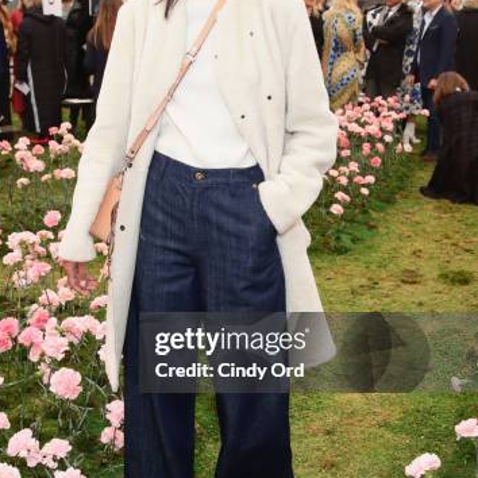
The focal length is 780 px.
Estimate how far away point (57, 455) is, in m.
2.557
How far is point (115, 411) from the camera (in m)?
2.963
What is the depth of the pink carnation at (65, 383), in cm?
277.9
